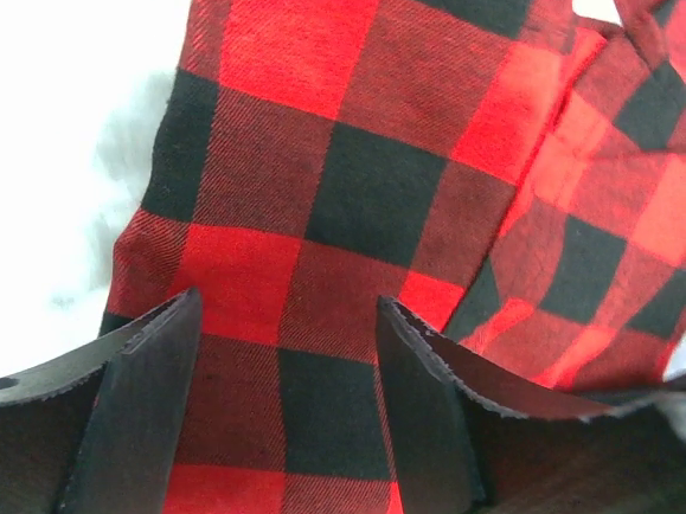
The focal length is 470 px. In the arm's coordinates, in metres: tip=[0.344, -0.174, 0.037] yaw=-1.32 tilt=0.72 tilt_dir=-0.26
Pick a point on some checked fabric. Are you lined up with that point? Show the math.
Checked fabric: pixel (414, 132)
Going straight down, the gripper lands at: (278, 295)
Error right in the image: about 0.048 m
Error up in the image: about 0.054 m
Image right, in the arm's axes = (cos(yaw), sin(yaw)) = (cos(-1.32), sin(-1.32)) = (0.248, -0.969)
Image up, in the arm's axes = (-sin(yaw), cos(yaw)) = (0.969, 0.248)
Move = error right * image right + error up * image up = 0.048 * (0.248, -0.969) + 0.054 * (0.969, 0.248) = (0.064, -0.033) m
Target = tip + move = (0.344, -0.174) + (0.064, -0.033) = (0.408, -0.207) m
Length of the move = sqrt(0.064^2 + (-0.033)^2) = 0.072 m
Lined up (within 0.02 m)? 0.072 >= 0.02, so no
